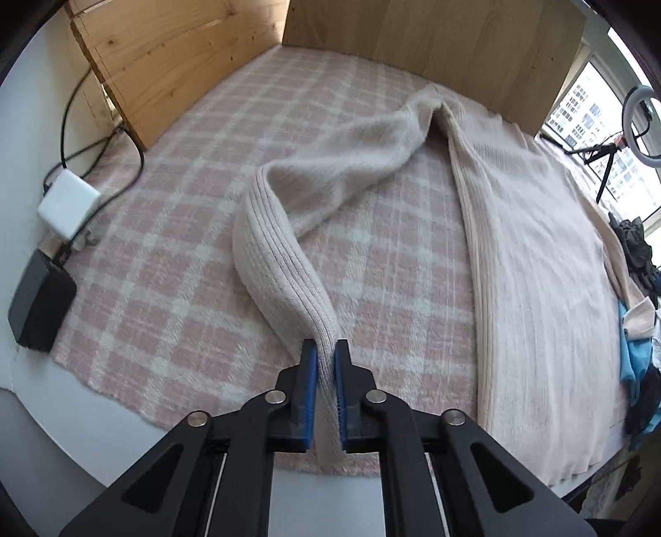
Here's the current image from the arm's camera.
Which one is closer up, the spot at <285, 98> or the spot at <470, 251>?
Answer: The spot at <470, 251>.
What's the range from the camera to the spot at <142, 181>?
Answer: Roughly 6.1 inches.
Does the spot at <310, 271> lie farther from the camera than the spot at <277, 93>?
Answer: No.
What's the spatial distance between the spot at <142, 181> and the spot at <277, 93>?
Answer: Roughly 6.6 inches.
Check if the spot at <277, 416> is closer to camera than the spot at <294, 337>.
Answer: Yes.
